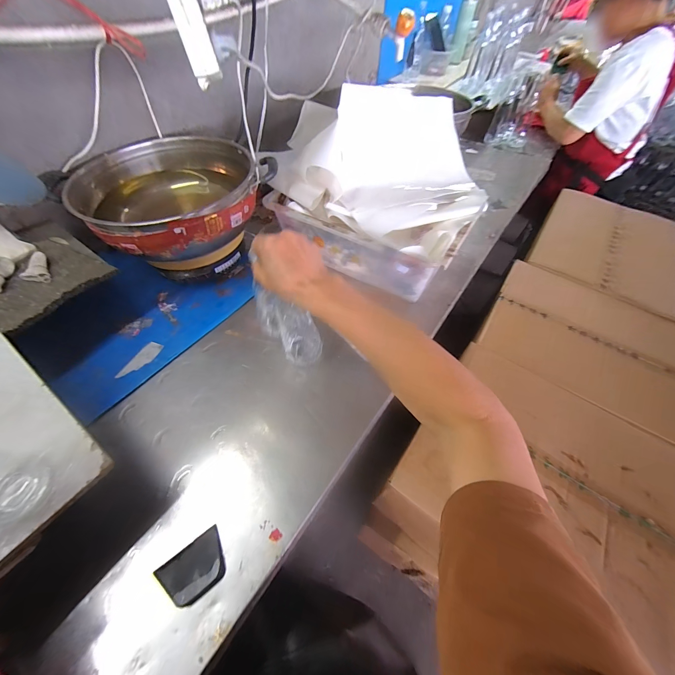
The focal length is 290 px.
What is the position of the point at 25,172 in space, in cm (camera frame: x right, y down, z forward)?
(-59.9, -31.6, 55.5)

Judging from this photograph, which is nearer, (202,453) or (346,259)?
(202,453)

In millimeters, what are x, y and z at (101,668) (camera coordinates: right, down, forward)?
(-252, 353, 308)

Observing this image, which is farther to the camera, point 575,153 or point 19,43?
point 575,153

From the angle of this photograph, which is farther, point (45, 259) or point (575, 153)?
point (575, 153)

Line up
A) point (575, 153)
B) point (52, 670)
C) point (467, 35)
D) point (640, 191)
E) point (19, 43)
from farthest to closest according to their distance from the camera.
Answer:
point (640, 191) > point (467, 35) > point (575, 153) > point (19, 43) > point (52, 670)

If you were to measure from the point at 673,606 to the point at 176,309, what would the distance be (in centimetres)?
92.7

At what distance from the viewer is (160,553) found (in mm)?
371

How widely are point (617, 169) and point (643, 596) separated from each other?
1484 mm

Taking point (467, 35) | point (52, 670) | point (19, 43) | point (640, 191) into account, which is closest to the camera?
point (52, 670)

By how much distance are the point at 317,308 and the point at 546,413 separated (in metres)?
0.540

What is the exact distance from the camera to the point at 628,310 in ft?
2.461

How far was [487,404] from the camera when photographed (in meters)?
0.248

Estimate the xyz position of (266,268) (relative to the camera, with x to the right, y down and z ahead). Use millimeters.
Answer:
(-84, -81, 340)

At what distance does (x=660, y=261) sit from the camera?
849 mm

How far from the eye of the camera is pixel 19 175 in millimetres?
547

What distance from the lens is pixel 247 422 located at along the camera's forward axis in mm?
475

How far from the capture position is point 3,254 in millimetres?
462

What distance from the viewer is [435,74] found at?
53.26 inches

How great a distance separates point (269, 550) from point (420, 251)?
51.0 cm

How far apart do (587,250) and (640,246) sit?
6.83 inches

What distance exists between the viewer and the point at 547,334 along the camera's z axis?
27.71 inches

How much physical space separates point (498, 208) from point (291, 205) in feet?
2.244
